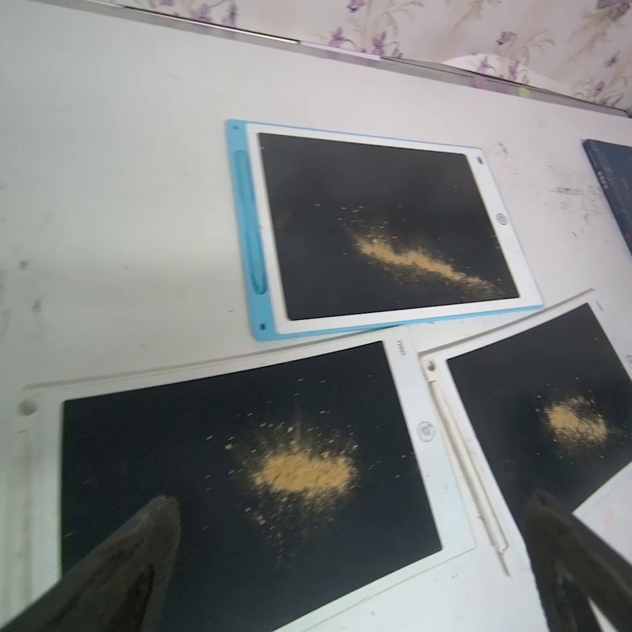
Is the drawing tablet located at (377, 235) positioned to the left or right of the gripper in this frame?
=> Right
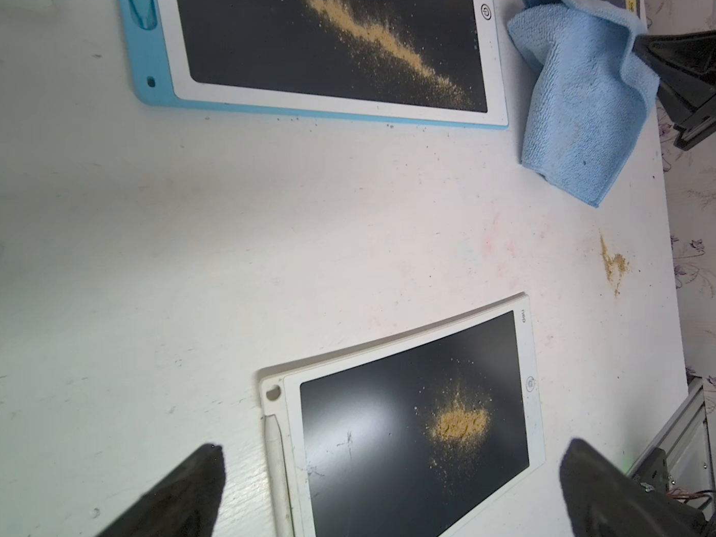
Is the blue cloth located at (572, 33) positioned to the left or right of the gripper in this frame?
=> Right
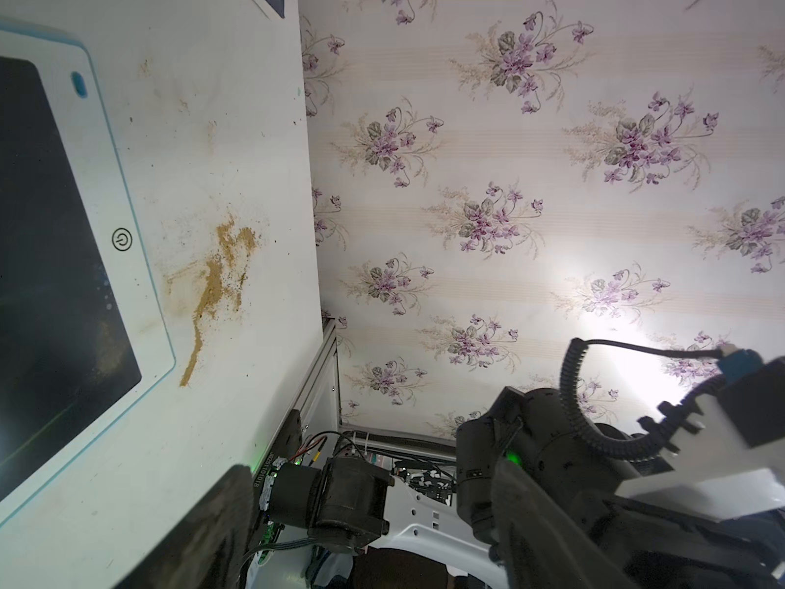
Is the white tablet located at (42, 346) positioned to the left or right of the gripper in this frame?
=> Left
